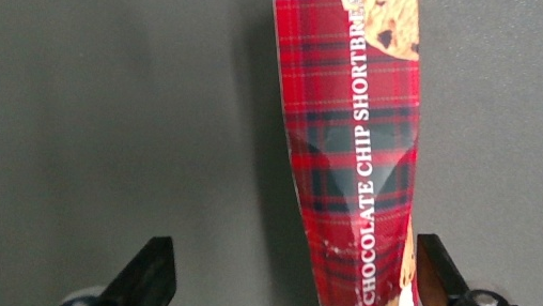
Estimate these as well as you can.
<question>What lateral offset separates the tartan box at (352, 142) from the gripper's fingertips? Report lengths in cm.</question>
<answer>2.0 cm to the right</answer>
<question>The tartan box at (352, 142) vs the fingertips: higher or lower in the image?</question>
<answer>higher</answer>
